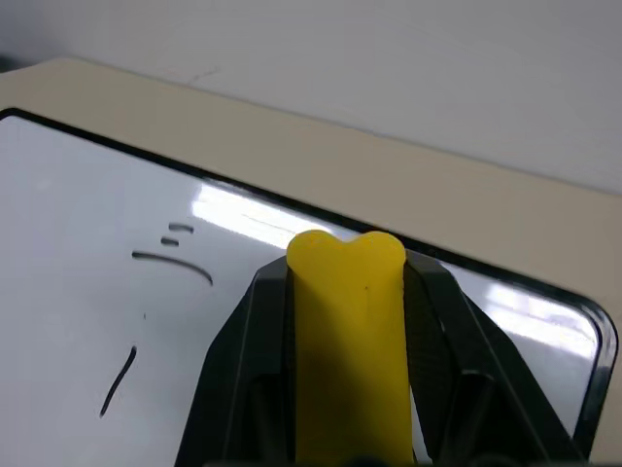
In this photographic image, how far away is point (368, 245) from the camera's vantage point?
88 millimetres

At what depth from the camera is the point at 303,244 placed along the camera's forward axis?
3.48 inches

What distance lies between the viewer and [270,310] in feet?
0.23

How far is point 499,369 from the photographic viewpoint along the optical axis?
0.205ft

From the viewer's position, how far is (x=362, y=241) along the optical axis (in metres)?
0.09

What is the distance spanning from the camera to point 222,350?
0.07 meters

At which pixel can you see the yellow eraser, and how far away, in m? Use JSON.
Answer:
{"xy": [349, 341], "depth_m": 0.085}

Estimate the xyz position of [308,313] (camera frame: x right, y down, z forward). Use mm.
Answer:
(1, 18, 85)

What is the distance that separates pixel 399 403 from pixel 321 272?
0.107ft

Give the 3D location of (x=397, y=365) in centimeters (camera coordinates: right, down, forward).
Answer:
(2.0, 2.9, 8.4)

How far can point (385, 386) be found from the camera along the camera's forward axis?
8.3 cm

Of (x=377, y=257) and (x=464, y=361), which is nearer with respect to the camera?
(x=464, y=361)

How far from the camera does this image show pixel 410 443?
0.08 m

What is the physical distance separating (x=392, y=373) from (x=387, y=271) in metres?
0.02

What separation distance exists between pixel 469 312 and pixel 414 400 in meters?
0.02
